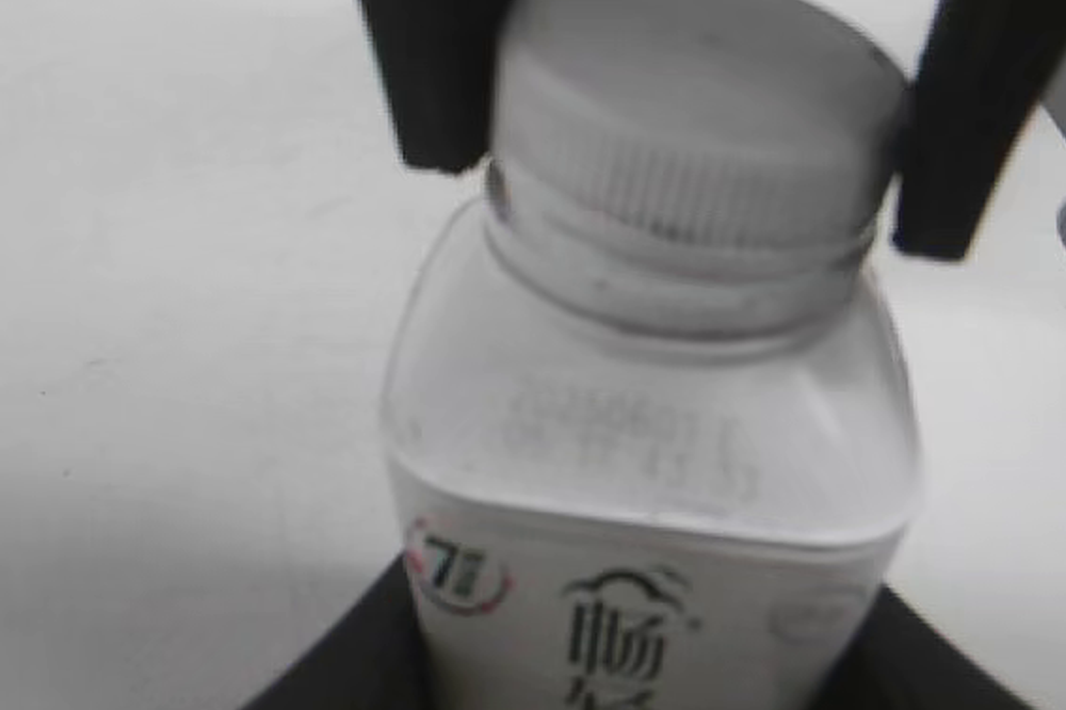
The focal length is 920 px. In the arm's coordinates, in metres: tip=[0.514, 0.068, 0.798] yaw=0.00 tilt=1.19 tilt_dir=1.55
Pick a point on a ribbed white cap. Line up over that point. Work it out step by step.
Ribbed white cap: pixel (699, 117)
Going straight down, the gripper lands at: (623, 604)
Offset right in the image ~ 0.001 m
Offset up in the image ~ 0.003 m
Image right, in the arm's axes = (cos(yaw), sin(yaw)) = (cos(0.00), sin(0.00)) = (1.000, 0.000)
Image up, in the arm's axes = (-sin(yaw), cos(yaw)) = (0.000, 1.000)
Move = offset right * image right + offset up * image up = 0.001 * (1.000, 0.000) + 0.003 * (0.000, 1.000) = (0.001, 0.003) m
Target = tip + move = (0.514, 0.068) + (0.001, 0.003) = (0.515, 0.071) m
Distance to move = sqrt(0.001**2 + 0.003**2) = 0.003 m
Already lined up (within 0.02 m)? 0.003 < 0.02, so yes
